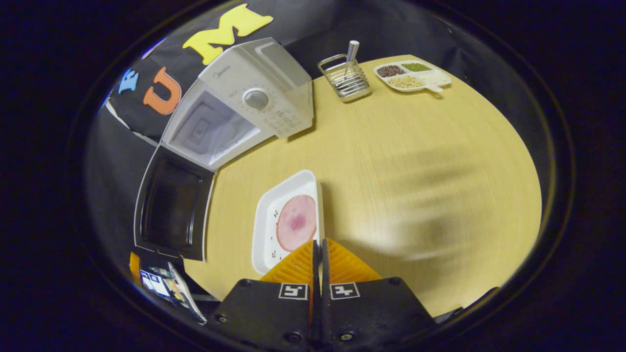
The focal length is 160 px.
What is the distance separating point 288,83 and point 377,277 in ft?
1.062

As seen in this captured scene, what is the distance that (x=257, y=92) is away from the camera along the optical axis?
0.637 ft

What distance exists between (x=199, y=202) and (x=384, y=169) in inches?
19.38

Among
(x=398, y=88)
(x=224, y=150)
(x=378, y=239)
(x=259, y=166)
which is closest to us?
(x=378, y=239)

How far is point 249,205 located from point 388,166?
27.0 centimetres

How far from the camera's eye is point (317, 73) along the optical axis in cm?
48.2

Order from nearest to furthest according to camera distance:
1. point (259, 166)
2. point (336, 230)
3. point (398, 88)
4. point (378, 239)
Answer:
point (378, 239) < point (336, 230) < point (398, 88) < point (259, 166)

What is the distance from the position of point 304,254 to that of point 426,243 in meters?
0.138

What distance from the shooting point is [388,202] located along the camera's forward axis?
176 millimetres

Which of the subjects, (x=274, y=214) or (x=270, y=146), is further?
(x=270, y=146)

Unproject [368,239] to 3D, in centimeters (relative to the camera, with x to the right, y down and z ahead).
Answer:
(6.4, 8.0, 16.7)

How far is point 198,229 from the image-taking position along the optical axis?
35.2 cm

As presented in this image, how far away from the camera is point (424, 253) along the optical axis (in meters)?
0.126

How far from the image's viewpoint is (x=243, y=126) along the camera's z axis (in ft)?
1.224

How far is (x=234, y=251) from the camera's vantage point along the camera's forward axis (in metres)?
0.272

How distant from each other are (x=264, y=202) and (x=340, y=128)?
0.197 meters

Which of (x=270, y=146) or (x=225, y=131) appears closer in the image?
(x=270, y=146)

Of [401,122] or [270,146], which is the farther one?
[270,146]

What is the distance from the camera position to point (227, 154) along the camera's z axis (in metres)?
0.392

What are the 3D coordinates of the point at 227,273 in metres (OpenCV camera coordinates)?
(-0.209, 0.252, 0.262)

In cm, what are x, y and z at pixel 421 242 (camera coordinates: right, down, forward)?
(12.2, 8.1, 13.5)

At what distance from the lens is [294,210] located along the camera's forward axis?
8.01 inches

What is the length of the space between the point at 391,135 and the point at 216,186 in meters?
0.481
